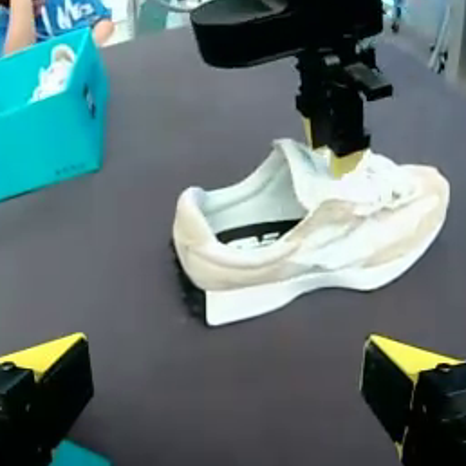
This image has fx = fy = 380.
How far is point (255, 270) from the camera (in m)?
0.299
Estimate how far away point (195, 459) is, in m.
0.248
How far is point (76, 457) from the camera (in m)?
0.205
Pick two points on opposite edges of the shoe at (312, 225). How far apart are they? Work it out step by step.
Actual span ≈ 13.7 cm
Opposite edges: (293, 139), (327, 287)
Span in pixels = √((327 - 293)² + (287 - 139)²) = 152 px
